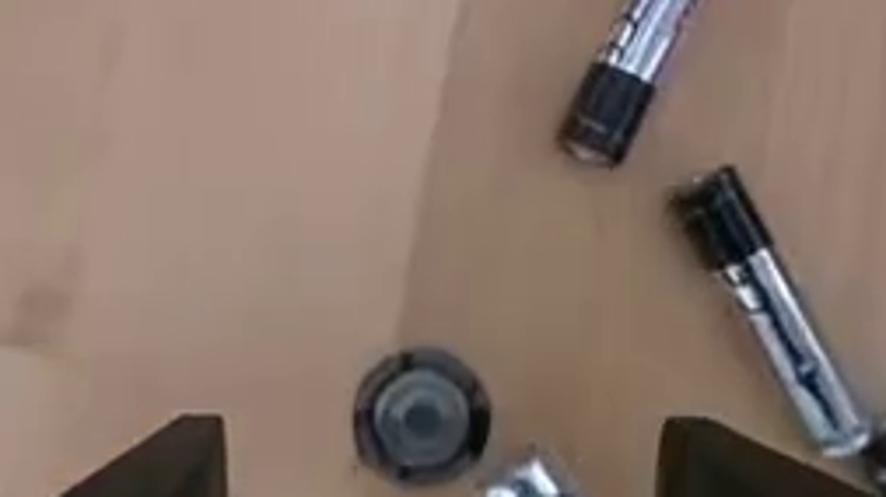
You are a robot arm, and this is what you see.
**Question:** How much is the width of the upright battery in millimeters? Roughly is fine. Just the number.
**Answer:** 18

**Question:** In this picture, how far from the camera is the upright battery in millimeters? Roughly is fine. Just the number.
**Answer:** 152

